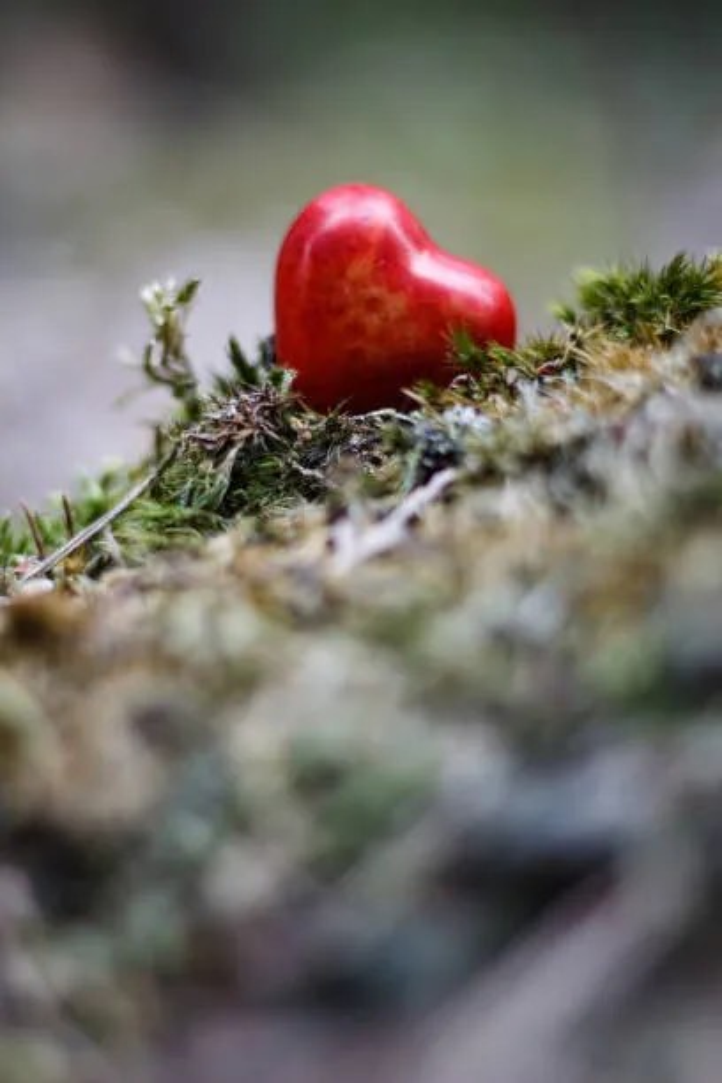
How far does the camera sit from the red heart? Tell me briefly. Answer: The depth of the red heart is 30.8 cm.
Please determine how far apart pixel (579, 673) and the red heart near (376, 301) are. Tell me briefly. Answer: The real-world distance between pixel (579, 673) and the red heart near (376, 301) is approximately 10.9 cm.
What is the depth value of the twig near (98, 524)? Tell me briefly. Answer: The twig near (98, 524) appears at a camera distance of 29.4 cm.
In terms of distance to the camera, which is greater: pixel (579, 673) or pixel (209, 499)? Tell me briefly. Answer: For pixel (579, 673) versus pixel (209, 499), the deeper object is pixel (209, 499).
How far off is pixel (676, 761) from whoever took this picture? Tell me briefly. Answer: Pixel (676, 761) appears at a camera distance of 20.6 cm.
